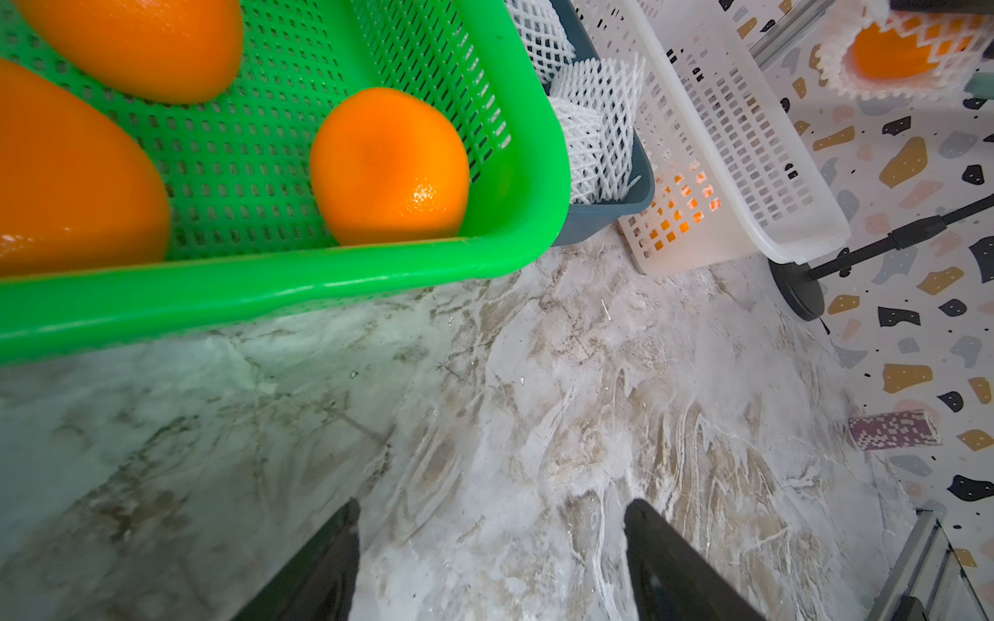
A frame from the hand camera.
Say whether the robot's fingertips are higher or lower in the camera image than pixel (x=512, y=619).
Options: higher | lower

higher

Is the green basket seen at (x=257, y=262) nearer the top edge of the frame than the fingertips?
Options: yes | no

yes

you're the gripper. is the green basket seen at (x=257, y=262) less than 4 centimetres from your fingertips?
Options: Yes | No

No

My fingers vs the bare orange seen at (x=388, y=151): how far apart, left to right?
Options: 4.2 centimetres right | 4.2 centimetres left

4.2 centimetres left

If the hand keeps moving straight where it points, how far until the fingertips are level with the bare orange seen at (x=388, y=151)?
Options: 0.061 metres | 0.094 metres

0.094 metres

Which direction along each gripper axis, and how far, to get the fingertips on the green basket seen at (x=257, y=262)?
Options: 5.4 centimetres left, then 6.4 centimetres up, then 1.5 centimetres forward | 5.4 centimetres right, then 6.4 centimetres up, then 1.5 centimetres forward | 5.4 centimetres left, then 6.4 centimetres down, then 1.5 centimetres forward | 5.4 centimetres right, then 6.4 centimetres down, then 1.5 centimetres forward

5.4 centimetres left, then 6.4 centimetres up, then 1.5 centimetres forward

